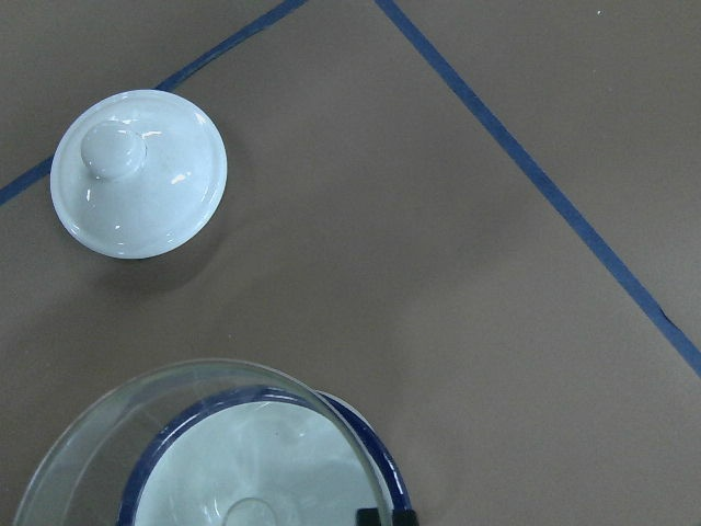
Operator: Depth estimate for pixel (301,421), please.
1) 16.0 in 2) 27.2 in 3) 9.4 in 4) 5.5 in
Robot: 3)
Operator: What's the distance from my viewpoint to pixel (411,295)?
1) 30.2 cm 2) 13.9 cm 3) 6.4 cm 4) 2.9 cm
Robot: 1)
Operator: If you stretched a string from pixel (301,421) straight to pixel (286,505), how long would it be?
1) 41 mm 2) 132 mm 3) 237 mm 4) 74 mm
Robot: 1)
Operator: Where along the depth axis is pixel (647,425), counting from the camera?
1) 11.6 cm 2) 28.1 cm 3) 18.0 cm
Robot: 2)
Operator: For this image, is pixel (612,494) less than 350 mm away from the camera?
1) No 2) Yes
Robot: 2)
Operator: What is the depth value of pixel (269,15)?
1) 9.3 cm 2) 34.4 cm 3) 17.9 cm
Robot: 2)
